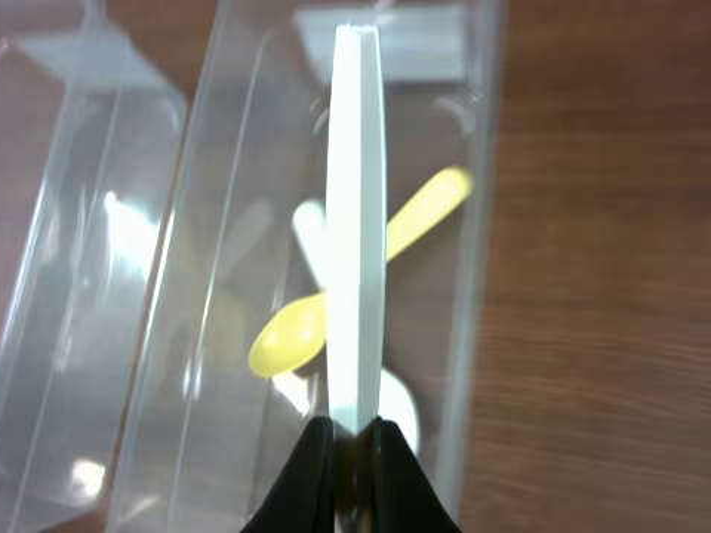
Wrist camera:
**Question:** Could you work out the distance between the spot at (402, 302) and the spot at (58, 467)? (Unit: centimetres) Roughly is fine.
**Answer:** About 26 cm apart.

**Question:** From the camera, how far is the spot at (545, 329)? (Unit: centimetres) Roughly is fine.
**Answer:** Roughly 25 cm from the viewpoint.

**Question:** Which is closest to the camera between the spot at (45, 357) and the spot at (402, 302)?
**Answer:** Should be the spot at (402, 302).

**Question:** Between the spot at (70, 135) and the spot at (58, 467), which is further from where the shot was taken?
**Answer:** Looks like the spot at (70, 135).

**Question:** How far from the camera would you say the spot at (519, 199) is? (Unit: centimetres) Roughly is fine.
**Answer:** Looks like 27 cm.

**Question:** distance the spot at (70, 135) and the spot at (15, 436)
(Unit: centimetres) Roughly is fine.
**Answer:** It comes to 23 cm.

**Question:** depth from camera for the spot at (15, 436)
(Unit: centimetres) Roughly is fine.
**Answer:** Estimated at 33 cm.

